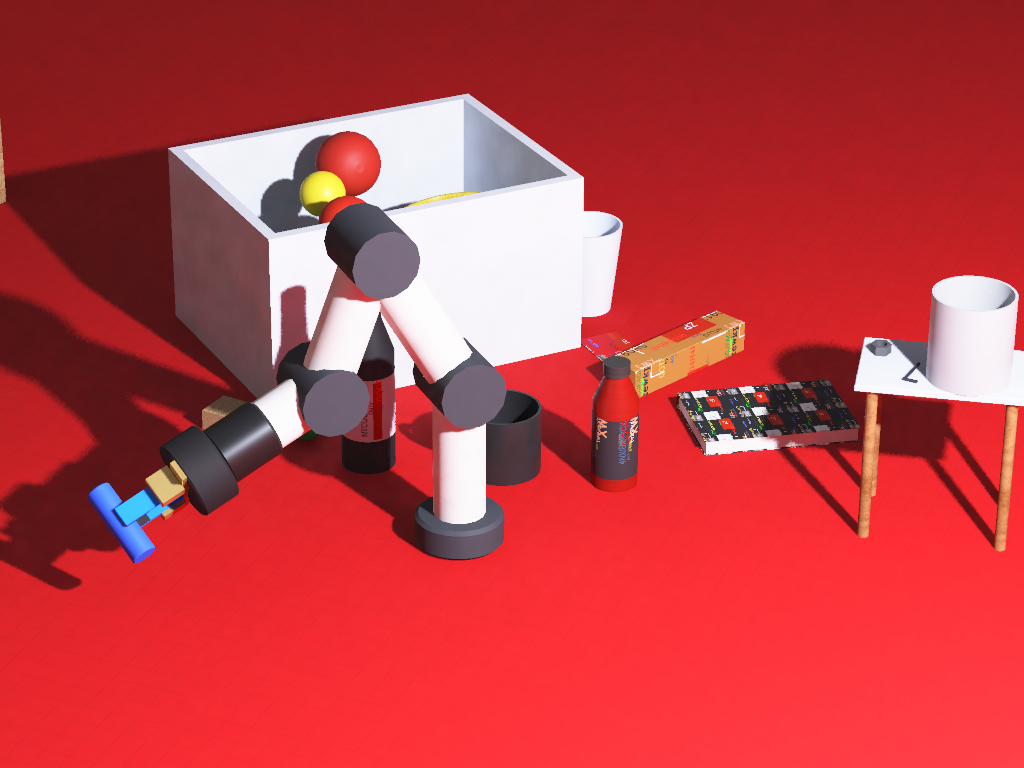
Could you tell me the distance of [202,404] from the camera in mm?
3563

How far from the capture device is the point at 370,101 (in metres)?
4.417

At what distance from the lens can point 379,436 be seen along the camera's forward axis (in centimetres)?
339.6

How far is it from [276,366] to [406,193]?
419mm

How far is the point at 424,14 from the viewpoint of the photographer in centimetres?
474.4

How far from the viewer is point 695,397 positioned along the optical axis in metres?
3.548

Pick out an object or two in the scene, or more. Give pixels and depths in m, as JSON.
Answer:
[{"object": "nut", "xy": [881, 347], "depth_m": 3.266}, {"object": "book", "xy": [767, 417], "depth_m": 3.505}]

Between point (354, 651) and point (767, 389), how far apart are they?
0.713m

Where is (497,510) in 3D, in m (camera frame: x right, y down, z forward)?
(-0.015, 0.134, 3.270)

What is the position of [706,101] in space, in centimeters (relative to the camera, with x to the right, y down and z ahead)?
(27.9, -40.5, 442.6)

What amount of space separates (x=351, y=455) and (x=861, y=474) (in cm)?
56.5

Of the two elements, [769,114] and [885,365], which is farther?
[769,114]

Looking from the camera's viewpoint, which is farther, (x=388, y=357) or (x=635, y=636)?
(x=388, y=357)

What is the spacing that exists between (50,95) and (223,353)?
0.923 metres

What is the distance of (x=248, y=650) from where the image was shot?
3.082m

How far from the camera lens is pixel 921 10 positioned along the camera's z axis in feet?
15.669

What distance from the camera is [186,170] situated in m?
3.636

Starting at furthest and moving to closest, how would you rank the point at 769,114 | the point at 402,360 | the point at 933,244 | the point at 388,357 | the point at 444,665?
the point at 769,114
the point at 933,244
the point at 402,360
the point at 388,357
the point at 444,665
